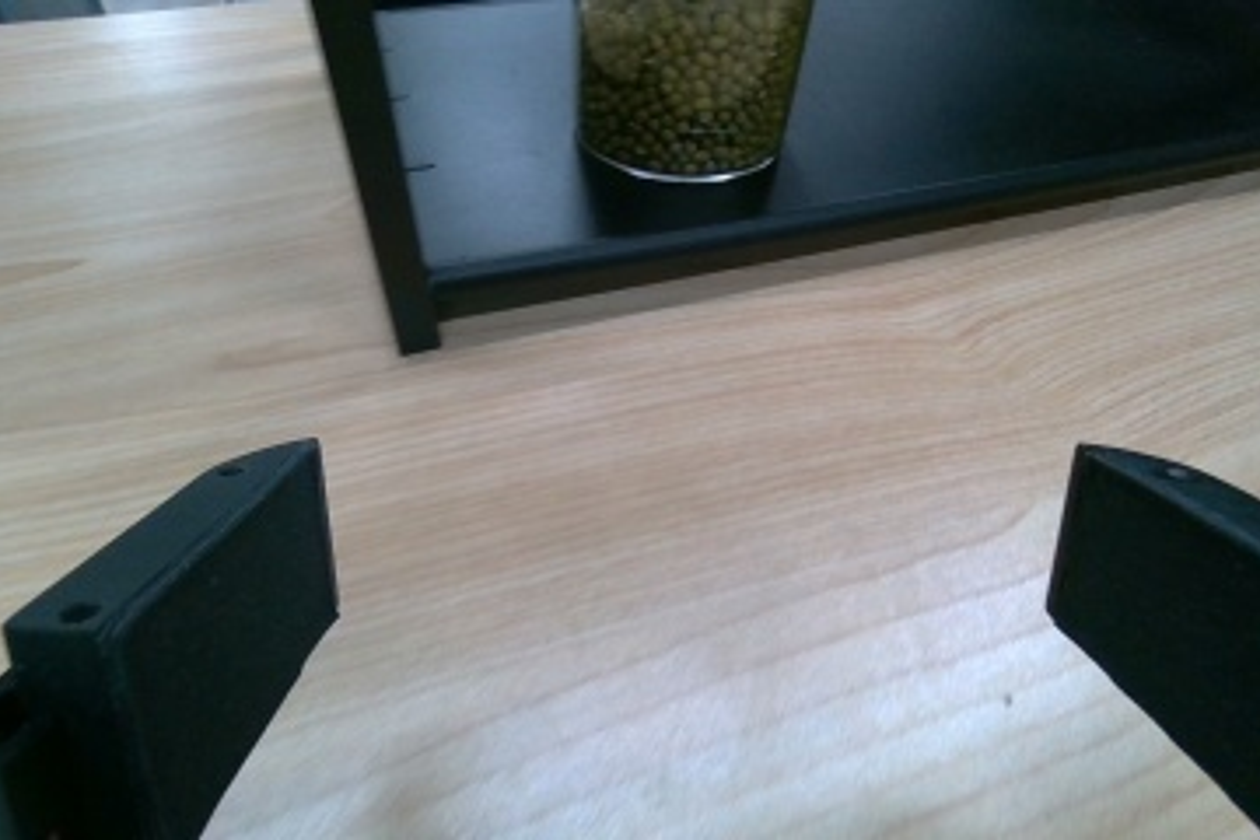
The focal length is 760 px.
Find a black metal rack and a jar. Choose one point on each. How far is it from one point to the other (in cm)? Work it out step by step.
Black metal rack: pixel (992, 110), depth ≈ 25.0 cm
Jar: pixel (687, 61), depth ≈ 18.9 cm
Gap across the image ≈ 10.7 cm
Depth gap = 25.0 − 18.9 = 6.1 cm
Total distance = √(gap across the image² + depth gap²) = √(10.7² + 6.1²) = 12.3 cm
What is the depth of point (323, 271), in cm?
19.9
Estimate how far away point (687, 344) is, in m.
0.180
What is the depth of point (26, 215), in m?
0.215
